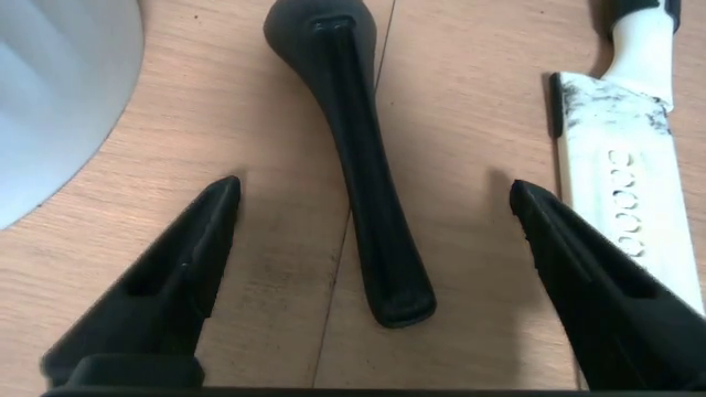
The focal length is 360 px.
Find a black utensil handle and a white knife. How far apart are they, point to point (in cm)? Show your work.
Black utensil handle: pixel (359, 165), depth ~ 13.2 cm
White knife: pixel (634, 165), depth ~ 14.4 cm
Difference in the image plane ~ 11.1 cm
Depth difference = 14.4 - 13.2 = 1.2 cm
Straight-line distance = sqrt(difference in the image plane**2 + depth difference**2) = sqrt(11.1**2 + 1.2**2) = 11.2 cm
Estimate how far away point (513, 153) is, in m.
0.15
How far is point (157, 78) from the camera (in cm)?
15.0
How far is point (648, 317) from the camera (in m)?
0.07
